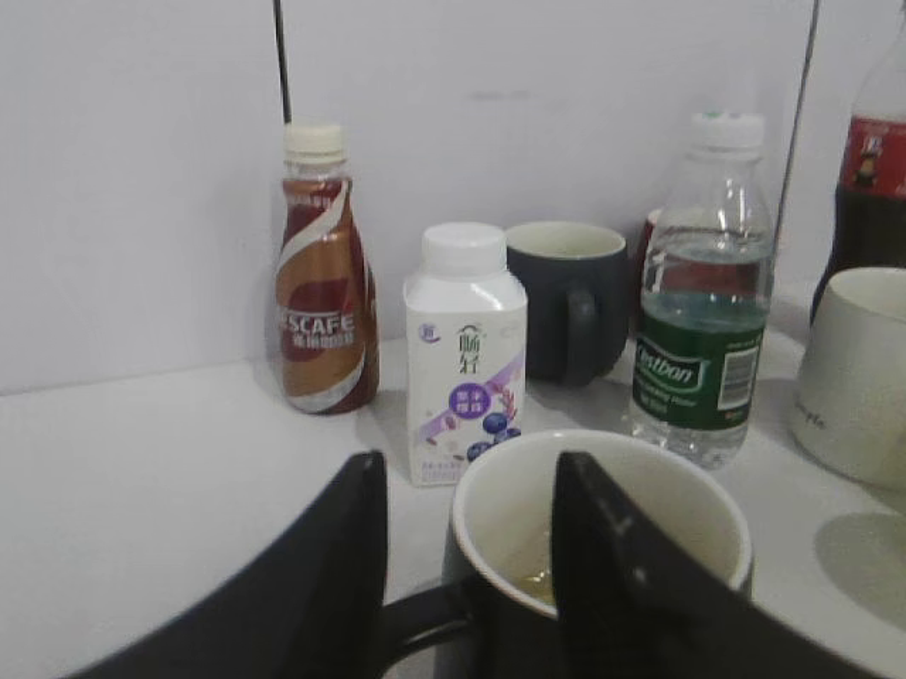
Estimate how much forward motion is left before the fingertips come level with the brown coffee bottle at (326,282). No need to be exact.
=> ~10 in
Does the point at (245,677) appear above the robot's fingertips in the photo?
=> no
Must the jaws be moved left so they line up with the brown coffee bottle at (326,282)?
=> yes
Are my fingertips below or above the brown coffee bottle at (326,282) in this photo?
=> below
